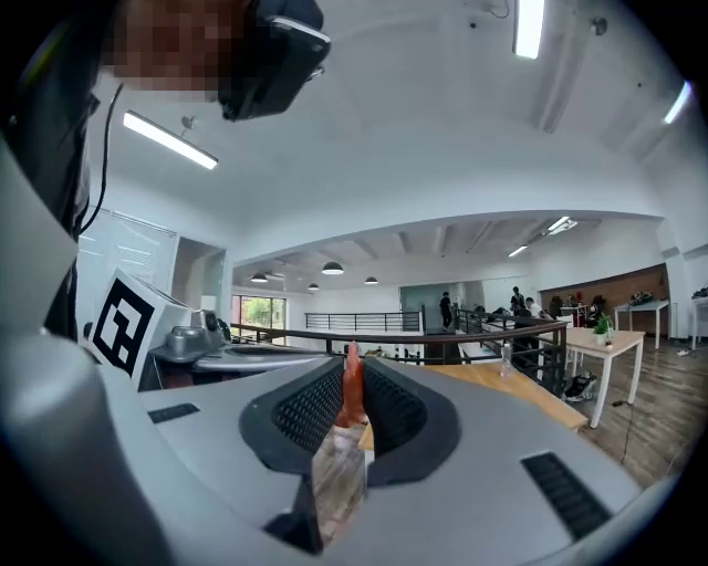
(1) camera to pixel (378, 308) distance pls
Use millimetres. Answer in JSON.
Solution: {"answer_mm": 6707}
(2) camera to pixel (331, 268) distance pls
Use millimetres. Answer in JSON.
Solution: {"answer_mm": 3600}
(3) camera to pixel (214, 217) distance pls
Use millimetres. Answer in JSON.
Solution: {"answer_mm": 2243}
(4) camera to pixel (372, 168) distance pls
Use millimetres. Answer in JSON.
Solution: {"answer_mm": 1816}
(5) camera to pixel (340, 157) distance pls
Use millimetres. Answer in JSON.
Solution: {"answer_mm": 2038}
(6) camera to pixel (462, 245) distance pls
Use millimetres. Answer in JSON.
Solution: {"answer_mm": 5292}
